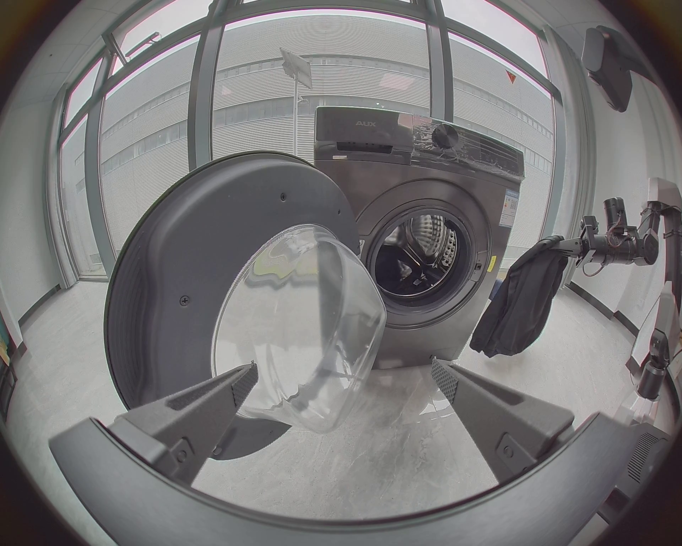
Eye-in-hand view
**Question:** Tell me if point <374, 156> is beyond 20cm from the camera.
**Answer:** yes

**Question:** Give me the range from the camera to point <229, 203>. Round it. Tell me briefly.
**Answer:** Close to 12cm.

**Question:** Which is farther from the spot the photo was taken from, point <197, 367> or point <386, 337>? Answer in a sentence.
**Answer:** Point <386, 337> is further.

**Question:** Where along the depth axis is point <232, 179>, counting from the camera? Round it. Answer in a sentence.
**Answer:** It's roughly 12cm from the lens.

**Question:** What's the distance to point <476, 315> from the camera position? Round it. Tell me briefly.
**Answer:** Depth: 57cm.

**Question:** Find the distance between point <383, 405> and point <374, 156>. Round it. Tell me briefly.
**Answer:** Around 73cm, point to point.

